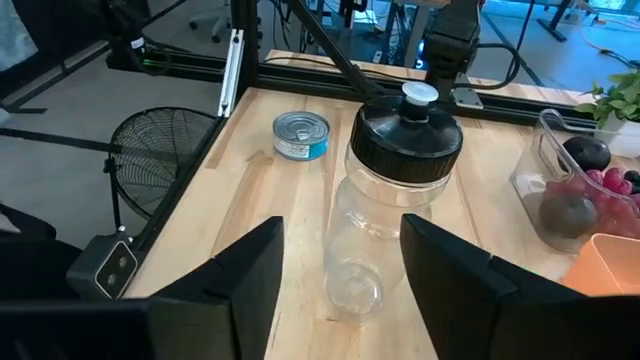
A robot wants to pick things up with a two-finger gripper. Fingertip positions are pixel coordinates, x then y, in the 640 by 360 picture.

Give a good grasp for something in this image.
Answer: [[335, 125], [477, 164]]

